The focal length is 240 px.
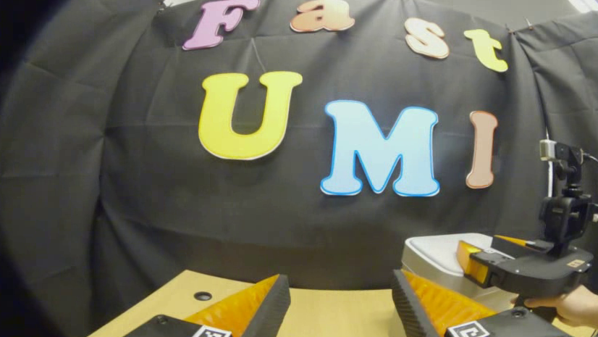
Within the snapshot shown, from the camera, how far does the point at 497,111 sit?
70.5 centimetres

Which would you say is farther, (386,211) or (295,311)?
(386,211)

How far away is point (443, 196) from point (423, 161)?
163 mm

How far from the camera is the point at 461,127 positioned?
2.310 feet

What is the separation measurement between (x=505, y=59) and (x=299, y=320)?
156.1 centimetres

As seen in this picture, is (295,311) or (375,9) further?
(375,9)

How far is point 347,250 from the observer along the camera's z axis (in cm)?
70.1

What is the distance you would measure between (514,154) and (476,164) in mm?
280

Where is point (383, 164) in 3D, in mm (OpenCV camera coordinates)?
(266, -14, 697)

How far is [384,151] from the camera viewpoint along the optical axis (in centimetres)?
69.9

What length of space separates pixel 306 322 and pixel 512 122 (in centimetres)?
121.2

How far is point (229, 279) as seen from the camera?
71.8 centimetres

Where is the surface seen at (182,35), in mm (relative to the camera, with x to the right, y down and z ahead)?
(-572, -694, 810)

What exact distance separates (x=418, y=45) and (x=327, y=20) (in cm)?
39.5

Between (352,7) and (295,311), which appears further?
(352,7)

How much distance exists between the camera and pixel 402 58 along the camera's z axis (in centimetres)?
73.2

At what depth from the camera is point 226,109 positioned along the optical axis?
0.740m

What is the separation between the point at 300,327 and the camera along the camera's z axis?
17.95 inches

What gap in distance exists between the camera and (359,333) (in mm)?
416

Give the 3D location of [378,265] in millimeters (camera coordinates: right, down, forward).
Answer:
(260, 377, 690)

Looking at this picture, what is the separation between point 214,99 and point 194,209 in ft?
1.408
